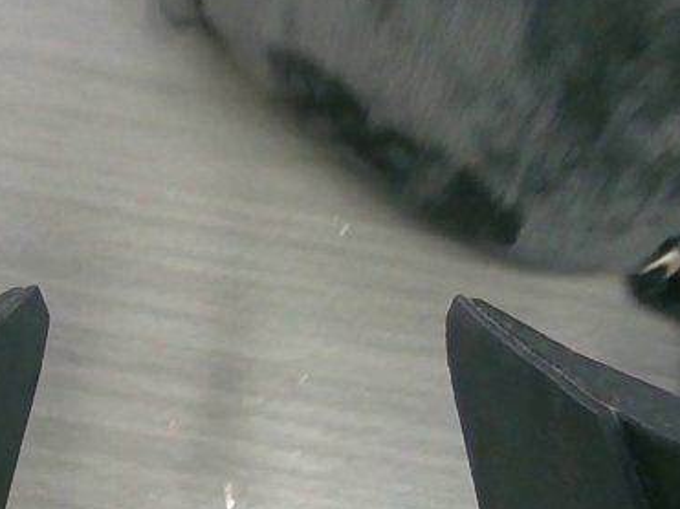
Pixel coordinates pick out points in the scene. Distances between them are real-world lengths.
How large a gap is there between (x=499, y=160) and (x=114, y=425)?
0.202 m

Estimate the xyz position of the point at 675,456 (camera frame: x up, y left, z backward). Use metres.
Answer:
(-0.020, -0.034, -0.077)

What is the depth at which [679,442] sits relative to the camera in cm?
8.1

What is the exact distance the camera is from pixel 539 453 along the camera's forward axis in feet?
0.357

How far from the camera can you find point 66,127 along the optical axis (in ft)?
1.182

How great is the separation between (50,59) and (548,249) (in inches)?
10.90

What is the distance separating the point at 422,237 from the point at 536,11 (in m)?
0.141

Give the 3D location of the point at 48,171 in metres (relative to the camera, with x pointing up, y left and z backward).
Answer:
(0.042, 0.148, -0.349)

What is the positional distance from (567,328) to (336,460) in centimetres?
14.2

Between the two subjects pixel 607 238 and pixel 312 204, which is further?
pixel 312 204

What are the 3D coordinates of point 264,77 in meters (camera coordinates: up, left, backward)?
(0.082, 0.035, -0.327)

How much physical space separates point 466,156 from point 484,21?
2.21 inches

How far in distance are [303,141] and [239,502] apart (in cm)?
18.8

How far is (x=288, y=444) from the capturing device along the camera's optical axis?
1.078 feet

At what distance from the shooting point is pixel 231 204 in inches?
14.44

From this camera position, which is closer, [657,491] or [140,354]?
[657,491]

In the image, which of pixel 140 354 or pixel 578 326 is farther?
pixel 578 326

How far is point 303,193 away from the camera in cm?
37.9

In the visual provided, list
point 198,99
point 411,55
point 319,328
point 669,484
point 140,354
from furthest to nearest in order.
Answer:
point 198,99 > point 319,328 > point 140,354 > point 411,55 > point 669,484

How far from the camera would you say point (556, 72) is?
0.928ft

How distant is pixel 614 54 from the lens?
27.6cm

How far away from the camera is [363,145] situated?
0.320m

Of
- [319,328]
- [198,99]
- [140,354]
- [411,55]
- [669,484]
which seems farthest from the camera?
[198,99]
